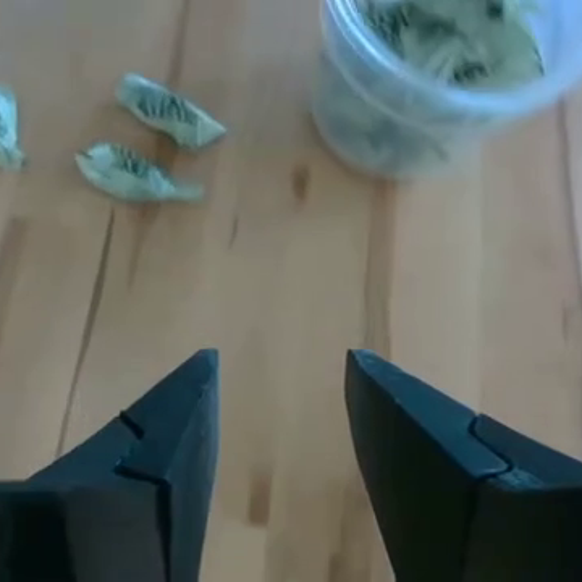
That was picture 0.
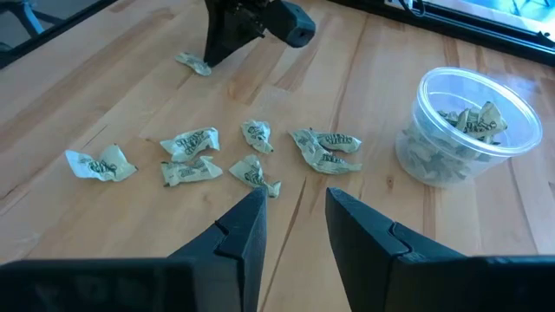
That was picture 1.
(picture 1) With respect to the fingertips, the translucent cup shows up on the right side of the frame.
